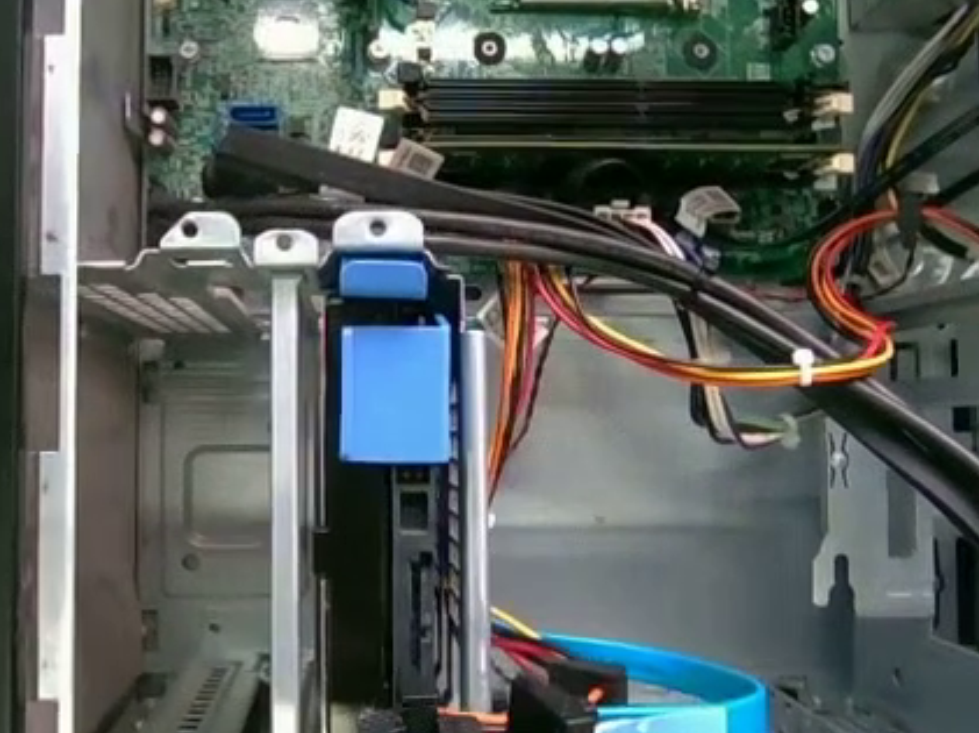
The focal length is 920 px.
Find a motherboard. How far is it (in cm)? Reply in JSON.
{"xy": [580, 5], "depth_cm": 31.9}
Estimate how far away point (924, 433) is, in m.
0.225
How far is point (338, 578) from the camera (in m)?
0.178
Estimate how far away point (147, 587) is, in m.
0.324
